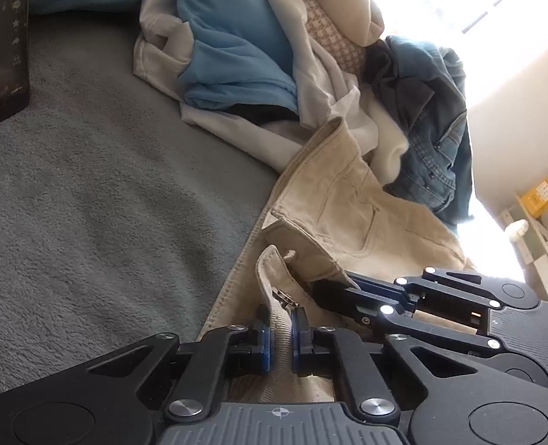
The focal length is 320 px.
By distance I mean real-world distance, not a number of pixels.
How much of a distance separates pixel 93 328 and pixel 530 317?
243 millimetres

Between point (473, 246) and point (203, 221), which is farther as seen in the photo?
point (473, 246)

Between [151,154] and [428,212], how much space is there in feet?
1.020

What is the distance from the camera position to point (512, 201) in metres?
1.695

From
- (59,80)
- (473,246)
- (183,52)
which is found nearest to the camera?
(59,80)

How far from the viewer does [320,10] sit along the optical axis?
0.343 metres

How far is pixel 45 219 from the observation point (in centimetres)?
13.8

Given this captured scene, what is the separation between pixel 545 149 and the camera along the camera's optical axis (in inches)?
56.92

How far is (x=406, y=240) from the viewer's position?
34.1 centimetres

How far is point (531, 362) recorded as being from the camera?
118mm

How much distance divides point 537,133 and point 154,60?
6.838 feet

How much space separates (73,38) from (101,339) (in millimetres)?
257

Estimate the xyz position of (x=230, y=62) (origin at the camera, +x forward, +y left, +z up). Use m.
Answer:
(0.247, 0.036, 0.134)

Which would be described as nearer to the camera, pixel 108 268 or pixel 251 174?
pixel 108 268

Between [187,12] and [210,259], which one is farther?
[187,12]

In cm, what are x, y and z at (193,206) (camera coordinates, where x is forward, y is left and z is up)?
(20.5, 5.2, 1.1)

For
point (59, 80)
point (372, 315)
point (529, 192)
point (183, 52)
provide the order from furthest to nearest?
point (529, 192)
point (183, 52)
point (59, 80)
point (372, 315)

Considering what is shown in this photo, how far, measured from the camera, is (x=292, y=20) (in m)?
0.266

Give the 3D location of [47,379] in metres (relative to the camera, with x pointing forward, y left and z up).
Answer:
(0.060, 0.058, -0.039)

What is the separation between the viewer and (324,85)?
0.307 meters

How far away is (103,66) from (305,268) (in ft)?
0.758

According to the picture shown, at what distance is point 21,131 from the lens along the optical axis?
15.3cm
